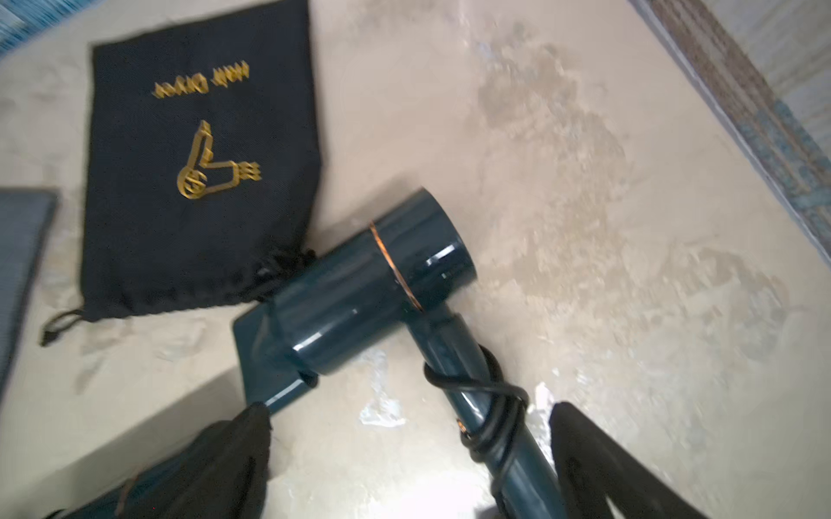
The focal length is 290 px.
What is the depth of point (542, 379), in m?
0.215
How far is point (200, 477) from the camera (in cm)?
6.5
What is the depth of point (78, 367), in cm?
24.8
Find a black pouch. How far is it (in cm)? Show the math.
Location: (203, 179)
Edge pixels: (163, 29), (185, 309)
Size in pixels = sqrt((185 - 163)**2 + (309 - 29)**2) = 281 px
Physical size ~ 26.1 cm
Distance from the camera = focal length * physical size / size in pixels = 290 * 26.1 / 281 = 26.9 cm
